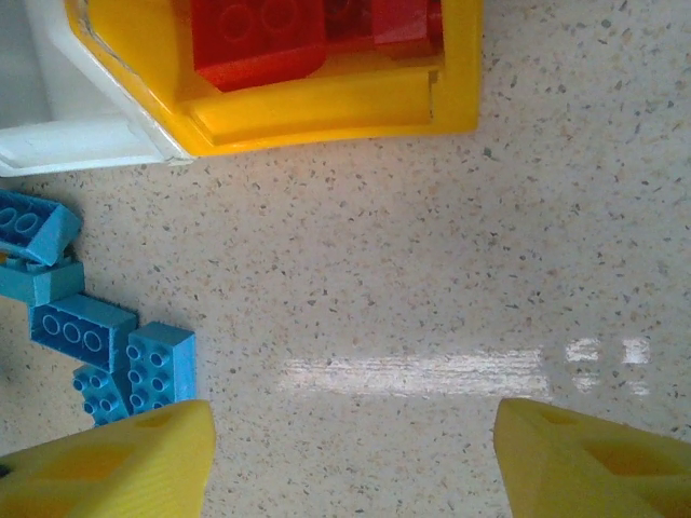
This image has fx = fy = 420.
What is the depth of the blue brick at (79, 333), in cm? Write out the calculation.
Physical size ≈ 3.6 cm
Endpoints: (71, 355), (93, 299)
Apparent size = √((93 − 71)² + (355 − 299)²) = 60 px
Distance = focal length × physical size ÷ apparent size = 420 × 3.6 ÷ 60 = 25.2 cm
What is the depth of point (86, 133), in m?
0.184
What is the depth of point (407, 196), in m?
0.190
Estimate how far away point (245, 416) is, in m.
0.254
